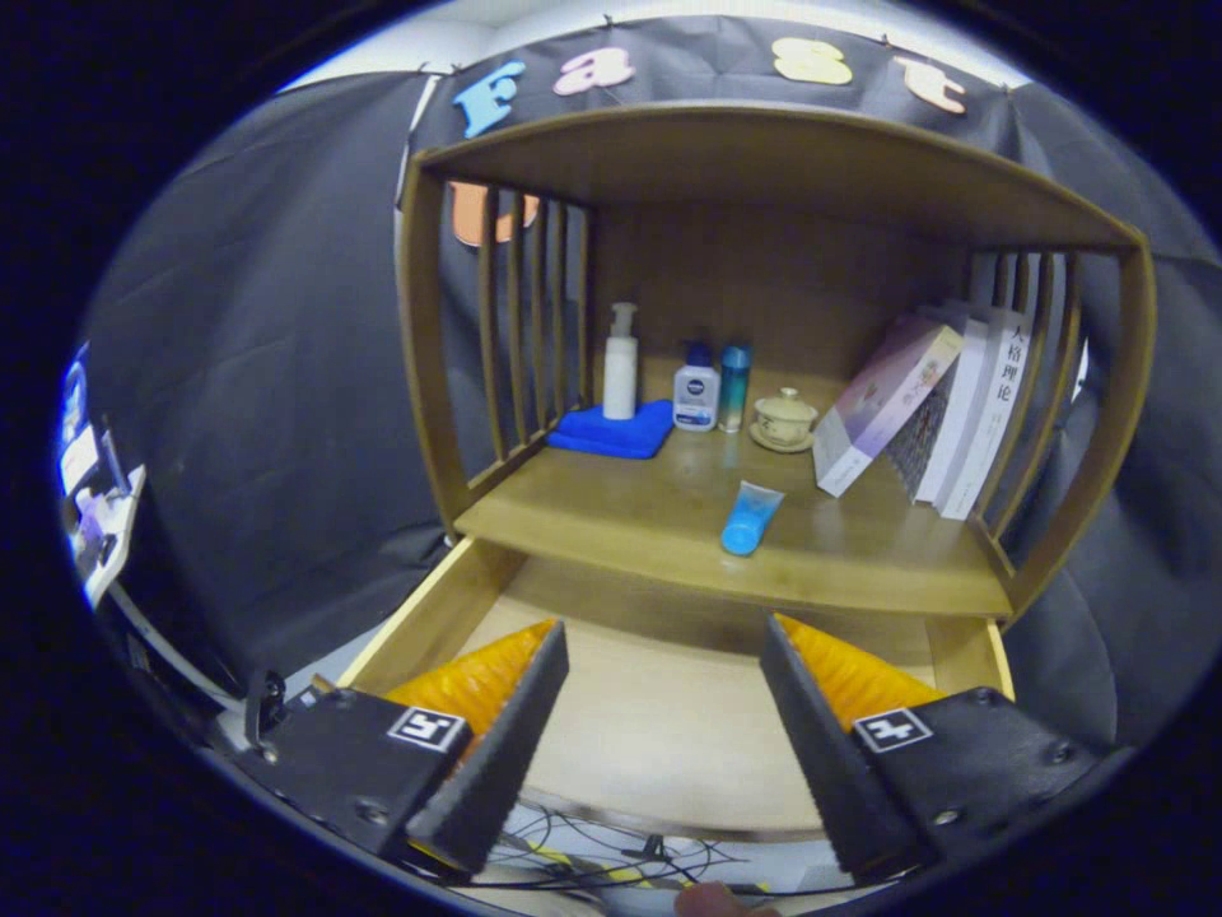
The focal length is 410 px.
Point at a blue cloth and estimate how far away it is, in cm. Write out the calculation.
Position in the image: (586, 434)
Opposite edges: (547, 438), (672, 428)
Size in pixels = √((672 - 547)² + (438 - 428)²) = 125 px
Real size ≈ 16.1 cm
Depth = focal length × real size / size in pixels = 410 × 16.1 / 125 = 52.8 cm
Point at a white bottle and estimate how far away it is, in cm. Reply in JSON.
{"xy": [698, 377], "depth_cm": 52.2}
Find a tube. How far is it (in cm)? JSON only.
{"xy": [755, 501], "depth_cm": 37.8}
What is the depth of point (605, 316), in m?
0.548
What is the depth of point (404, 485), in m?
1.107
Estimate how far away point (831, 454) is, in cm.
43.3
